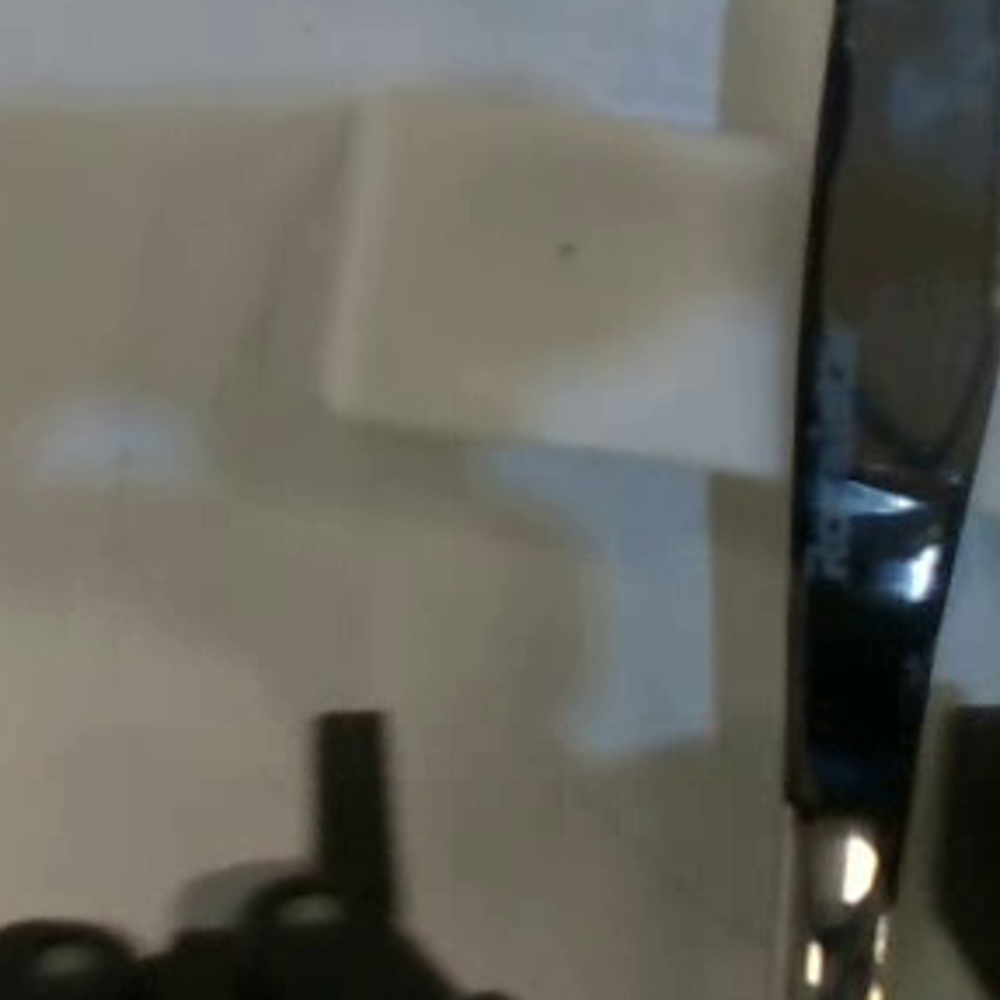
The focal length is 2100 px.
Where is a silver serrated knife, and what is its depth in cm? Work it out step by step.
Position in the image: (900, 339)
Opposite edges: (801, 373), (992, 386)
Size in pixels = sqrt((992 - 801)^2 + (386 - 373)^2) = 191 px
Physical size: about 1.7 cm
Depth = focal length * physical size / size in pixels = 2100 * 1.7 / 191 = 18.7 cm
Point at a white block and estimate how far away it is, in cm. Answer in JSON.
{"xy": [559, 280], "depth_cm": 20.4}
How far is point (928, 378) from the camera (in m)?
0.194
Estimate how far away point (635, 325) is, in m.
0.204
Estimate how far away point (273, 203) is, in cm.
21.6
